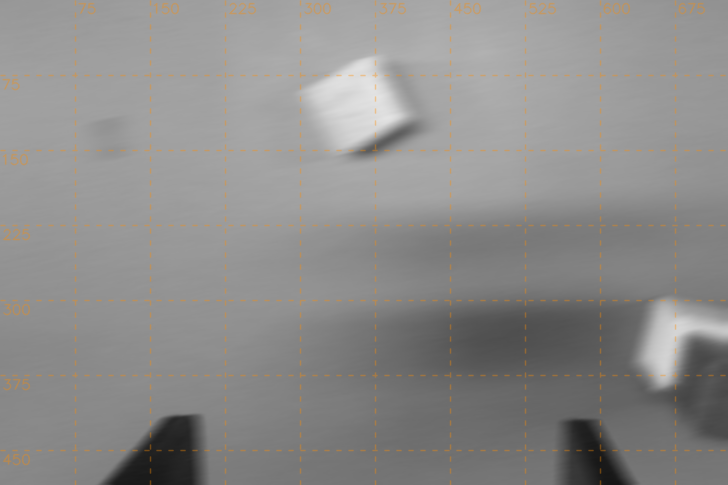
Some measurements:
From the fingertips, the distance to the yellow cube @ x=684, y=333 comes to 0.295 m.
